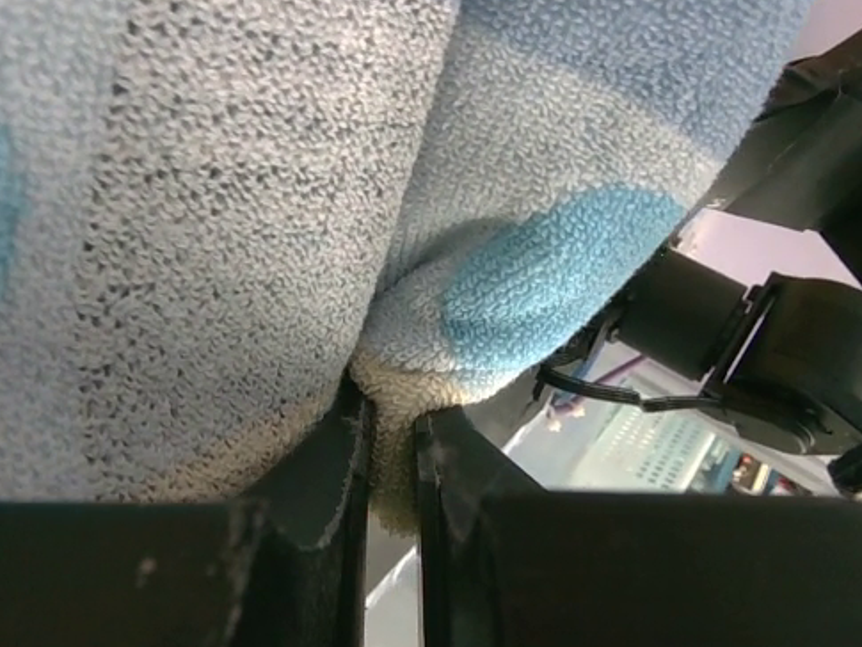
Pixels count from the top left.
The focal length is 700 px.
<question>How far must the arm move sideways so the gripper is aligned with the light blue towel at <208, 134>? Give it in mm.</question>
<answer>Looks like 20 mm left.</answer>
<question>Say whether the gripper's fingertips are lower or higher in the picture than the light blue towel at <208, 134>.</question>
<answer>The gripper's fingertips are lower in the picture.</answer>
